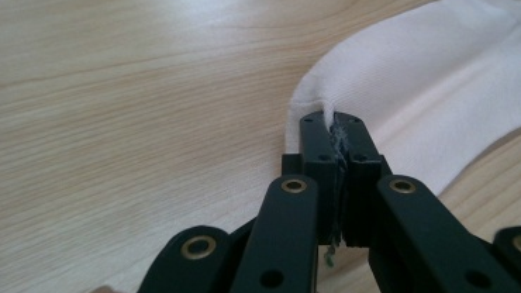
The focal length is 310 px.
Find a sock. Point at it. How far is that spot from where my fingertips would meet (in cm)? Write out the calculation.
Where the fingertips would meet: pixel (324, 154), depth ≈ 11.4 cm
Sock: pixel (448, 73), depth ≈ 16.2 cm
Ahead = object depth − fingertip depth = 16.2 − 11.4 = 4.8 cm
Right of the fingertips ≈ 7.0 cm
Down from the fingertips ≈ -3.9 cm
Distance = √(ahead² + right² + down²) = √(4.8² + 7.0² + (-3.9)²) = 9.3 cm
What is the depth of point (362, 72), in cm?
12.8
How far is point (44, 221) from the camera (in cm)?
10.8
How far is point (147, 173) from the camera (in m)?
0.122
